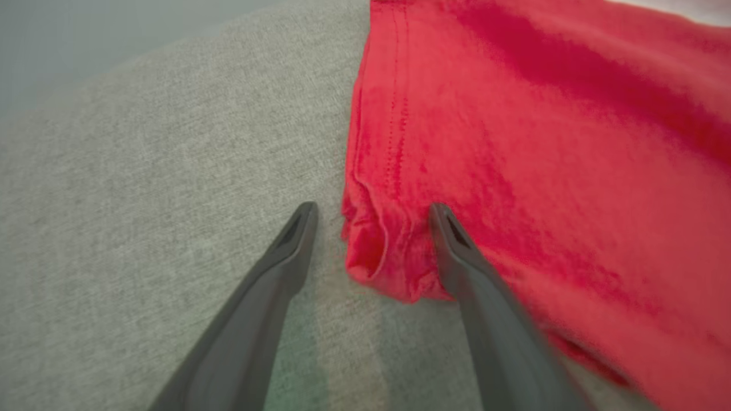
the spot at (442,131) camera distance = 11.7 cm
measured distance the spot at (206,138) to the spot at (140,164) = 3.0 cm
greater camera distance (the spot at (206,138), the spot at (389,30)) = the spot at (389,30)
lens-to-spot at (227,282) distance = 9.4 cm
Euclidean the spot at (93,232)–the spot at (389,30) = 15.8 cm
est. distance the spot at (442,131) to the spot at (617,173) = 7.0 cm
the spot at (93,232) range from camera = 10.5 cm
